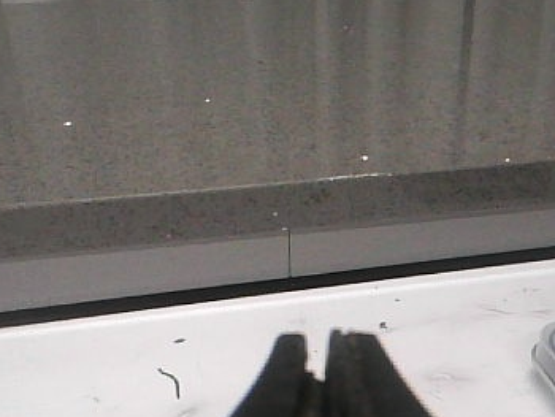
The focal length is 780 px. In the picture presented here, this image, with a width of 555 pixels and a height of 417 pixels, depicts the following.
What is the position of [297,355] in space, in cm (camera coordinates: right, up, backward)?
(0.3, -2.2, -11.4)

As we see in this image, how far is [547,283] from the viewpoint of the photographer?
0.607 metres

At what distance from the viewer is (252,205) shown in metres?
0.570

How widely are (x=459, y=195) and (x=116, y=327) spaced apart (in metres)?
0.275

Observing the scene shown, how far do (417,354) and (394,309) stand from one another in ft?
0.185

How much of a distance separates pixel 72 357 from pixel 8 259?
8.5 cm

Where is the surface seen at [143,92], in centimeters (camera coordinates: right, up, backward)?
(-12.8, 11.1, -75.9)

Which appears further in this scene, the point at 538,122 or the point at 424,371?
the point at 538,122

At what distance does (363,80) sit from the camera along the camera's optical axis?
0.780m

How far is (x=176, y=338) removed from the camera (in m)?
0.561

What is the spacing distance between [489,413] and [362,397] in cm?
41.2

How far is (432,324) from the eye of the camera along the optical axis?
564mm

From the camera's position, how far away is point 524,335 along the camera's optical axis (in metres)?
0.547

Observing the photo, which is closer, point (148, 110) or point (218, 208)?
point (218, 208)

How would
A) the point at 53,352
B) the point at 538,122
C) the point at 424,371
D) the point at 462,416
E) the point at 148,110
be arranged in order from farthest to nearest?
the point at 148,110 → the point at 538,122 → the point at 53,352 → the point at 424,371 → the point at 462,416

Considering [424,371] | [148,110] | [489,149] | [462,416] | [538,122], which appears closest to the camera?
[462,416]

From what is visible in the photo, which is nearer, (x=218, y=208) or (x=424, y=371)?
(x=424, y=371)

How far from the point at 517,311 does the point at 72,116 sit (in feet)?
1.356

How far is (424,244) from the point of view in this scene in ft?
2.038

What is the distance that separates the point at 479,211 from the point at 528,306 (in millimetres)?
85

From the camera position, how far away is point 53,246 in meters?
0.563

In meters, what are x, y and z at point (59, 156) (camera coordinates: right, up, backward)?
(-0.169, 0.041, -0.620)

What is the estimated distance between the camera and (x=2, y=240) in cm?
55.4
